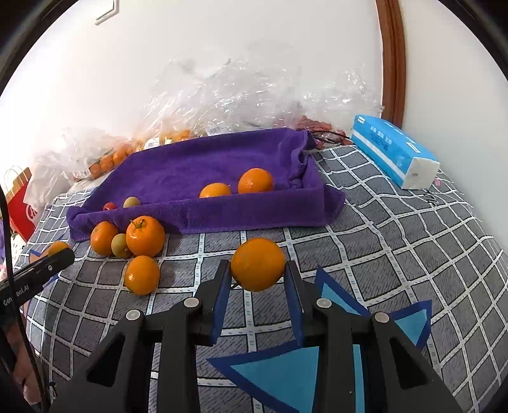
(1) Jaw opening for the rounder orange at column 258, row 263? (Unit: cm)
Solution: 3 cm
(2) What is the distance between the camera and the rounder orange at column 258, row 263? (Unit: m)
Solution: 0.10 m
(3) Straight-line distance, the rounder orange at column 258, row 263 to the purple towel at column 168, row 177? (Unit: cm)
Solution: 26 cm
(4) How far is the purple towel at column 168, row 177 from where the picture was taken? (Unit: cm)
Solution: 29 cm
